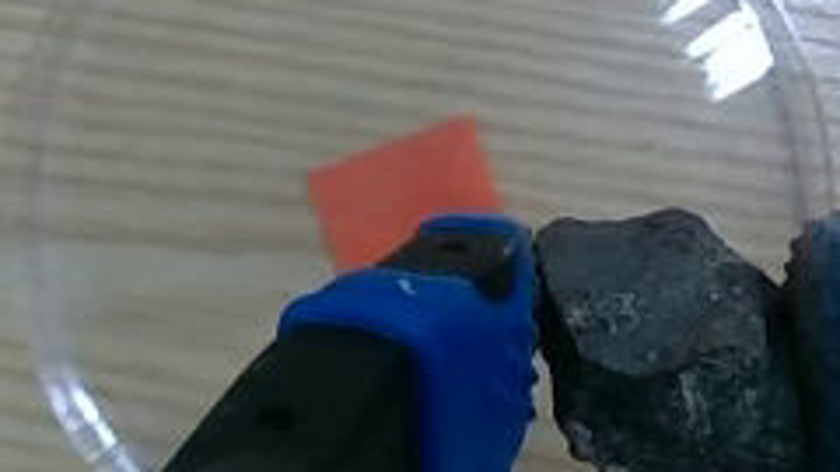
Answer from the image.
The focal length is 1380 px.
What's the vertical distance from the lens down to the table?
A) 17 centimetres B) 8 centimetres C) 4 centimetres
A)
